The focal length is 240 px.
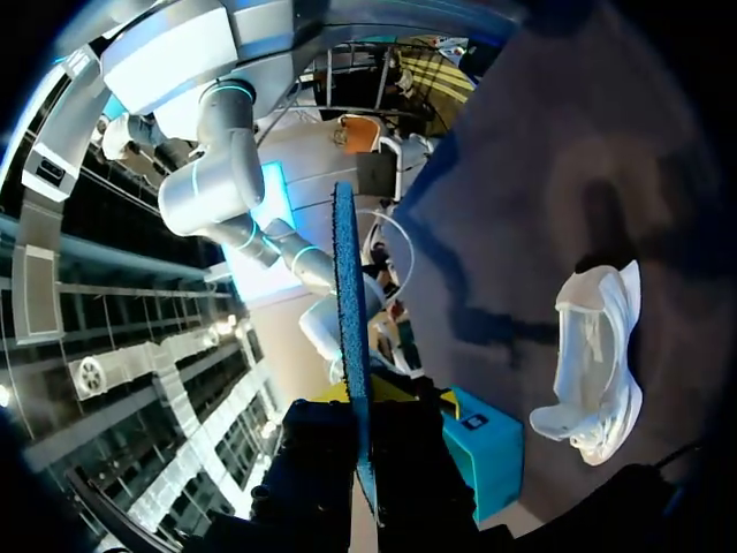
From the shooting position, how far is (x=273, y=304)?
7.383 feet

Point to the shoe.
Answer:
(593, 369)

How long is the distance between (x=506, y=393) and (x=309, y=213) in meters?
2.059

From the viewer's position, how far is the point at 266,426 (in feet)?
19.987

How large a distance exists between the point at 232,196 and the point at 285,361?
229.5 cm

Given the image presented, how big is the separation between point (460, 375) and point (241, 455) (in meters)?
6.559

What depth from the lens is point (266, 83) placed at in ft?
1.170

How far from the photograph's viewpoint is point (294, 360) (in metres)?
2.318

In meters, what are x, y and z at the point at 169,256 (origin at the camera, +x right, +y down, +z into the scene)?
(-4.853, -0.639, 4.552)

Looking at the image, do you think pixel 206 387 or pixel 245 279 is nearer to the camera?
pixel 245 279

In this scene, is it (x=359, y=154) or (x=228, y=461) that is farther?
(x=228, y=461)

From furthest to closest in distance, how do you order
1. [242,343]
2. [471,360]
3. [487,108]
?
[242,343] > [471,360] > [487,108]

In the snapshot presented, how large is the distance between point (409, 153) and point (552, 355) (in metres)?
1.421

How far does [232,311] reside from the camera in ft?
22.005

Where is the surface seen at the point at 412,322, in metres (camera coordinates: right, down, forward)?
(0.197, 0.169, 1.014)

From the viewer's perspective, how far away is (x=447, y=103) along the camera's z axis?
1283 millimetres

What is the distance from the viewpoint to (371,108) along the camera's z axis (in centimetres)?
143.9

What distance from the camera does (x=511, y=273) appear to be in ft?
1.232

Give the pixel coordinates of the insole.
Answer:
(351, 324)
